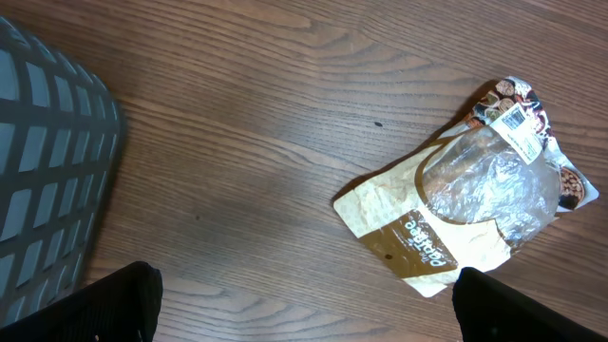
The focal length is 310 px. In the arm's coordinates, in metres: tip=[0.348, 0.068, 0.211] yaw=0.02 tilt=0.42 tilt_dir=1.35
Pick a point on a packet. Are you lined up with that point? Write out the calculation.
Packet: at (444, 215)
Spot straight below the gripper: (282, 193)
Error right in the image: about 0.146 m
Error up in the image: about -0.014 m
Image right, in the arm's axes = (cos(yaw), sin(yaw)) = (cos(0.02), sin(0.02)) = (1.000, 0.020)
Image up, in the arm's axes = (-sin(yaw), cos(yaw)) = (-0.020, 1.000)
Move = error right * image right + error up * image up = 0.146 * (1.000, 0.020) + (-0.014) * (-0.020, 1.000) = (0.146, -0.011) m
Target = tip + move = (0.348, 0.068) + (0.146, -0.011) = (0.494, 0.057) m
Distance to move = sqrt(0.146^2 + (-0.011)^2) = 0.146 m
Lined up (within 0.02 m)? 0.146 >= 0.02, so no
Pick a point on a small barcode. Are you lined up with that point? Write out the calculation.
Small barcode: at (514, 119)
Spot straight below the gripper: (282, 193)
Error right in the image: about 0.217 m
Error up in the image: about 0.075 m
Image right, in the arm's axes = (cos(yaw), sin(yaw)) = (cos(0.02), sin(0.02)) = (1.000, 0.020)
Image up, in the arm's axes = (-sin(yaw), cos(yaw)) = (-0.020, 1.000)
Move = error right * image right + error up * image up = 0.217 * (1.000, 0.020) + 0.075 * (-0.020, 1.000) = (0.215, 0.079) m
Target = tip + move = (0.348, 0.068) + (0.215, 0.079) = (0.563, 0.147) m
Distance to move = sqrt(0.215^2 + 0.079^2) = 0.229 m
Lined up (within 0.02 m)? 0.229 >= 0.02, so no
